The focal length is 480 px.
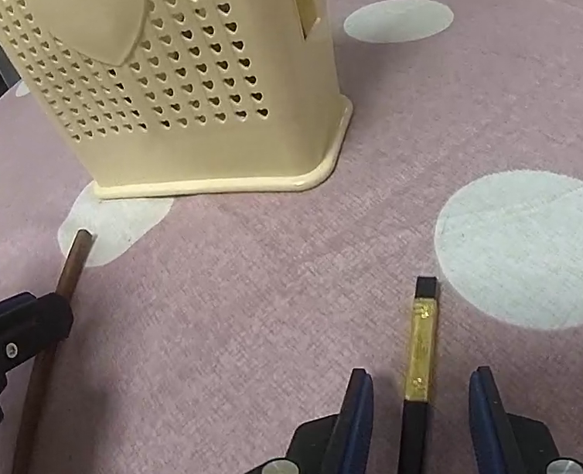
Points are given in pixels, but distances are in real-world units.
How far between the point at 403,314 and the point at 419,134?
0.291ft

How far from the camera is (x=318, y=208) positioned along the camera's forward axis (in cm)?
18.5

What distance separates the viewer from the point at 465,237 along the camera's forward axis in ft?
0.509

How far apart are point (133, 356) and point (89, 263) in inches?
2.51

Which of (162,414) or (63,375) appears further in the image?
(63,375)

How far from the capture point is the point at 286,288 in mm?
164

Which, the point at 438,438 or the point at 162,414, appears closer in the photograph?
the point at 438,438

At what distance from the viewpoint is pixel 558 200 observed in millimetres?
153

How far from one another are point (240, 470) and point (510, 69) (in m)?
0.216

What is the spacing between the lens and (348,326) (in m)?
0.147

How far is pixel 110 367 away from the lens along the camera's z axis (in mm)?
167

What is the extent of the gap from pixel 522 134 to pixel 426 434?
5.17 inches

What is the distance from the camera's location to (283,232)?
0.598 ft

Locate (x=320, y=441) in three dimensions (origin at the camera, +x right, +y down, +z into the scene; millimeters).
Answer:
(4, 41, 91)

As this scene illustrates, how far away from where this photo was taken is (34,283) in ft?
0.706

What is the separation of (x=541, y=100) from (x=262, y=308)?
155mm

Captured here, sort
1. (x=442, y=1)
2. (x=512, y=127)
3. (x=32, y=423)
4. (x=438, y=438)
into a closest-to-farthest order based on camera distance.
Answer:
(x=438, y=438) < (x=32, y=423) < (x=512, y=127) < (x=442, y=1)

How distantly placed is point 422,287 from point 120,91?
5.44 inches

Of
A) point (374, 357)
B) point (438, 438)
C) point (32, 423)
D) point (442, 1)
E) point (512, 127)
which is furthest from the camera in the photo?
point (442, 1)

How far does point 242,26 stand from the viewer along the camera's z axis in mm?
142

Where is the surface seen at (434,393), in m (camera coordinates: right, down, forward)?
(0.039, 0.044, 0.124)

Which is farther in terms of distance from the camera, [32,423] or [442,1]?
[442,1]

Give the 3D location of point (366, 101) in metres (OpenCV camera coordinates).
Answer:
(0.034, -0.066, 0.223)
